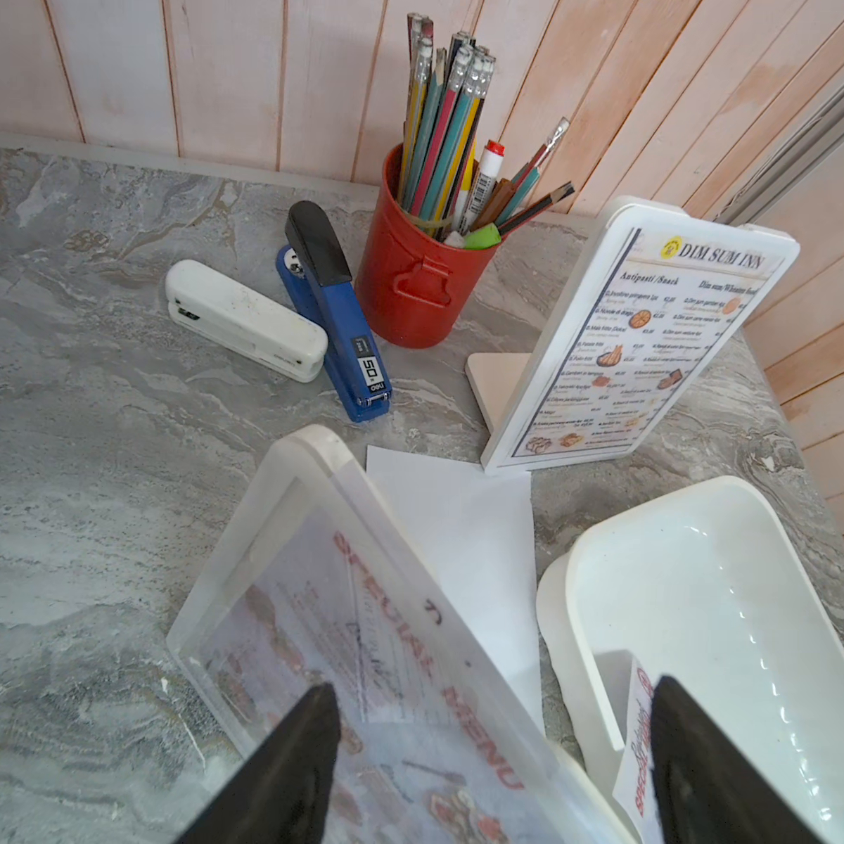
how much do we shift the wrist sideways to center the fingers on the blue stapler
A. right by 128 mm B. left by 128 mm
B
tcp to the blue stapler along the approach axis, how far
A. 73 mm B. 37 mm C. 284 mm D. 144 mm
C
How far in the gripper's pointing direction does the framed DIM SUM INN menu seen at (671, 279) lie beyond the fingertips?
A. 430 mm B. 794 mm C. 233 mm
C
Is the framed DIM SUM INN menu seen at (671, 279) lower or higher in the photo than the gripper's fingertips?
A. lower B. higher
B
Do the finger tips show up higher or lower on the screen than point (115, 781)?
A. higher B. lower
A
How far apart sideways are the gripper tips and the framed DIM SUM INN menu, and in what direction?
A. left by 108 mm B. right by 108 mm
B
